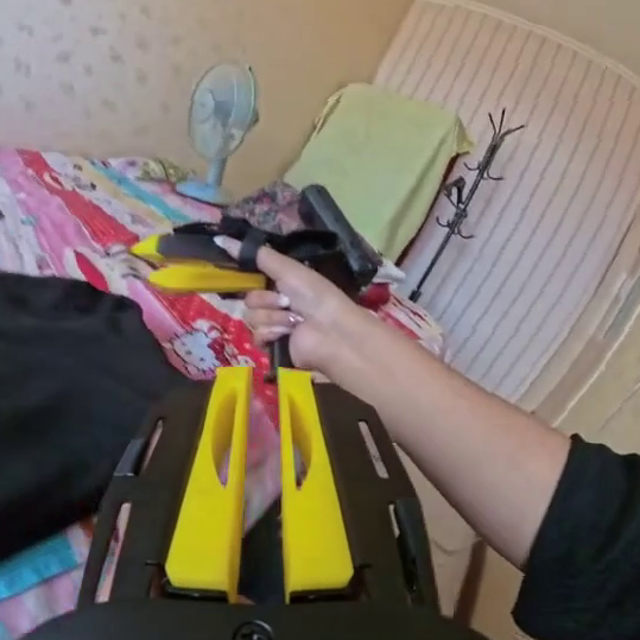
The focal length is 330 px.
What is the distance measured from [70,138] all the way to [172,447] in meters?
1.72

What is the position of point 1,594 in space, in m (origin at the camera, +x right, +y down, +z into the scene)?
(-0.162, 0.137, 0.080)

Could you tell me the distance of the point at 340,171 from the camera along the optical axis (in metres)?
2.21

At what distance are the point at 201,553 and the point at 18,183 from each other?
3.638 ft

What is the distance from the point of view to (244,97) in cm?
121.9

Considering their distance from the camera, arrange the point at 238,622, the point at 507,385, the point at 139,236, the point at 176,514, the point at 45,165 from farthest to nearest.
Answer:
the point at 507,385, the point at 45,165, the point at 139,236, the point at 176,514, the point at 238,622

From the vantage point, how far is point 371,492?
0.07 metres

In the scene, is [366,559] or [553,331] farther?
[553,331]

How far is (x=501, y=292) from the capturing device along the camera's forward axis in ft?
7.43

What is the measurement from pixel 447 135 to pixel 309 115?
37.65 inches

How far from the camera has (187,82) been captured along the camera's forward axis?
4.684 ft

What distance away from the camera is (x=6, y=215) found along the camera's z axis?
454 millimetres

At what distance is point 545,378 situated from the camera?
7.246 feet

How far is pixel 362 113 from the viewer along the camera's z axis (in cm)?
220.1

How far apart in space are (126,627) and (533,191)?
8.789 feet

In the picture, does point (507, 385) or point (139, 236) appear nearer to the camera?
point (139, 236)

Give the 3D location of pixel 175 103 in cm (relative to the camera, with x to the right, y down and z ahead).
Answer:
(-68.1, -114.1, 144.7)

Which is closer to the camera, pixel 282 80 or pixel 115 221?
pixel 115 221

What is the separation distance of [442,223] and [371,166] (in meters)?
0.58

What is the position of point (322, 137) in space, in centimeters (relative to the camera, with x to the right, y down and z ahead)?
(5.3, -133.5, 230.3)

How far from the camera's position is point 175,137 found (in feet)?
5.12

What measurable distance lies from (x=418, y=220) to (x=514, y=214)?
70.6 cm

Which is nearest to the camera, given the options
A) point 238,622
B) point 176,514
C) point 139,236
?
point 238,622
